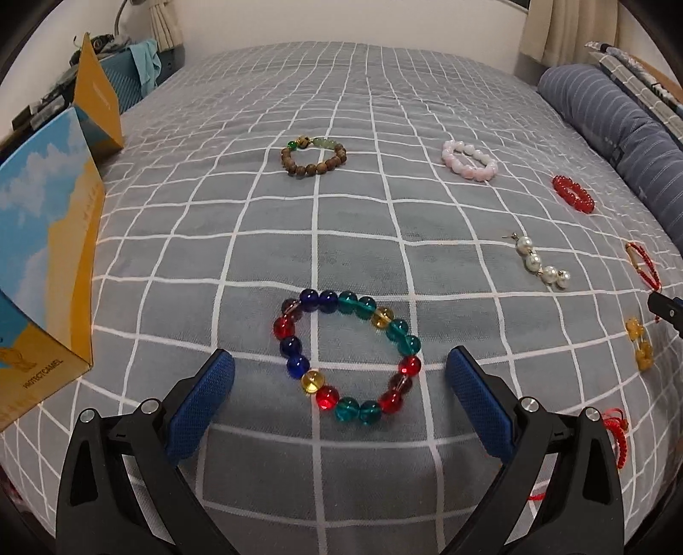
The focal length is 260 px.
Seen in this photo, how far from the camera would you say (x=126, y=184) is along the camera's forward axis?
0.201 m

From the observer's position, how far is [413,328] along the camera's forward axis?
0.394 feet

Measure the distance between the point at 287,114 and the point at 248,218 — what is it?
0.233m

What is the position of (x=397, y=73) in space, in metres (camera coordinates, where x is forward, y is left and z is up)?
(0.537, -0.157, 0.562)

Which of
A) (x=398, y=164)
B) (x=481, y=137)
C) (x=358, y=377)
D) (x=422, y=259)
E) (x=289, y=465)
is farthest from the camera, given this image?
(x=481, y=137)

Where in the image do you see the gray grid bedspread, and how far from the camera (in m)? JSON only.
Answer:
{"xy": [214, 222], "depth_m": 0.156}

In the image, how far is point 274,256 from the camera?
139 millimetres

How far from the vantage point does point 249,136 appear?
24.8 cm

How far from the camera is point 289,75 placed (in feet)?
1.666

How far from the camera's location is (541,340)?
0.366ft

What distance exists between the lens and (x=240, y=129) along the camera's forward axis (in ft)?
0.883

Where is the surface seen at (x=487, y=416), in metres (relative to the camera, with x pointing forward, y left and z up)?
(0.069, -0.049, -0.045)

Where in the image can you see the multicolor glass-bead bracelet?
(347, 357)

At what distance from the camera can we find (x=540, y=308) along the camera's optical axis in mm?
122

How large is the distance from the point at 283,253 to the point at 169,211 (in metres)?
0.109

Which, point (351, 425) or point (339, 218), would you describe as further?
point (339, 218)

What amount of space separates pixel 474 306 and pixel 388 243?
0.193 ft

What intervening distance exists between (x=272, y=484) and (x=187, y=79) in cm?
105.3

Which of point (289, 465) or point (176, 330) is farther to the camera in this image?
point (176, 330)
